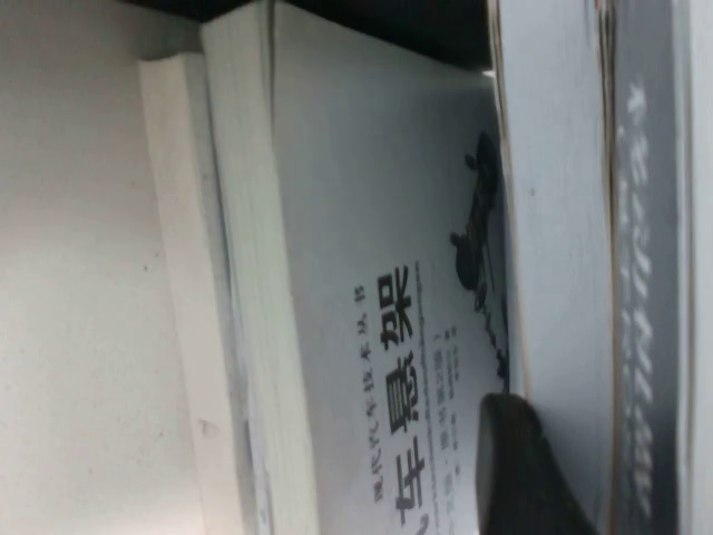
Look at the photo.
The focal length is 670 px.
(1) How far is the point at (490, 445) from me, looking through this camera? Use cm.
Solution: Maybe 9.4 cm.
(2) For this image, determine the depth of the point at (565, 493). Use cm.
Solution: Its depth is about 8.0 cm.
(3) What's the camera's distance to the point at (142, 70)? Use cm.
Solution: Looks like 16.8 cm.
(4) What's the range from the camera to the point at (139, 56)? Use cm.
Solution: Somewhere near 16.8 cm.
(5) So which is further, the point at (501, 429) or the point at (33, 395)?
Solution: Farther: the point at (33, 395)
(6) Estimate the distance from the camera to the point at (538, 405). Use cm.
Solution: The point at (538, 405) sits about 10.8 cm away.
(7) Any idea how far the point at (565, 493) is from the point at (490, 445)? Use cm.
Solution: I'd say 1.5 cm.
